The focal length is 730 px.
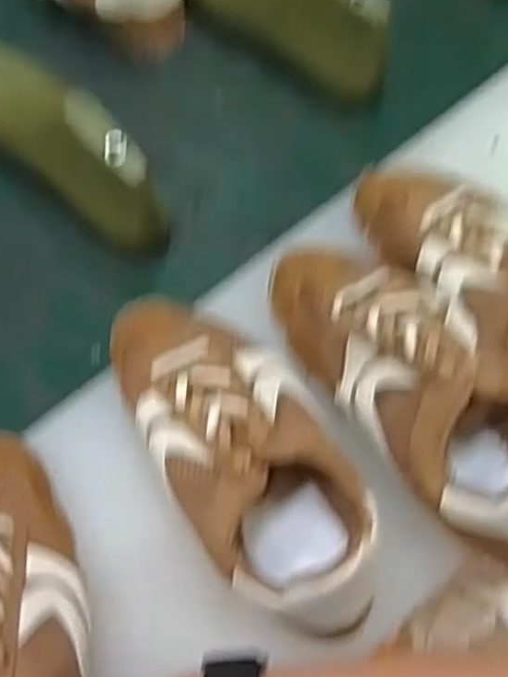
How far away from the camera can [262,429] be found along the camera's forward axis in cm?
40.6

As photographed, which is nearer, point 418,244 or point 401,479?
point 401,479

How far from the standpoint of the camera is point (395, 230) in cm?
52.3

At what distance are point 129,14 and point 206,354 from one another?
0.375m

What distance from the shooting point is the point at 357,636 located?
402 mm

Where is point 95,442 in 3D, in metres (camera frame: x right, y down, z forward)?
(-0.105, 0.069, 0.468)

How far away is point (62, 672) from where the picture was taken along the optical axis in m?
0.349

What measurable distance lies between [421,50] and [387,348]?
37.0 centimetres

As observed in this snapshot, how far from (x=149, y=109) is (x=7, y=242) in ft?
0.593

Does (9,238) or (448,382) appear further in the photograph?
(9,238)

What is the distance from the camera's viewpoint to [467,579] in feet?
2.684

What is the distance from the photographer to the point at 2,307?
1.860 ft

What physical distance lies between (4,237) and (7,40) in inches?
8.46

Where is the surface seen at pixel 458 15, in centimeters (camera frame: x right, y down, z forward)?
(18.3, -29.3, 75.3)

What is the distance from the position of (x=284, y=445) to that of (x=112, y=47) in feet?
1.530

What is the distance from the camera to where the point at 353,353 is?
1.538 ft

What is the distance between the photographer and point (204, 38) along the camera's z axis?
718 millimetres

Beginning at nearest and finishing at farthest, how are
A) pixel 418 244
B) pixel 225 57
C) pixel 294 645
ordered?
1. pixel 294 645
2. pixel 418 244
3. pixel 225 57

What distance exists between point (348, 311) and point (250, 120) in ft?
0.979

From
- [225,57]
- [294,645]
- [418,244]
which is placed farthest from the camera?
[225,57]

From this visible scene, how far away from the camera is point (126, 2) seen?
0.667m

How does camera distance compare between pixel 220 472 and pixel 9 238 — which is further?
pixel 9 238

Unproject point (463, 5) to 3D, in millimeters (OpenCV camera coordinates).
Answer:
(189, -305, 763)
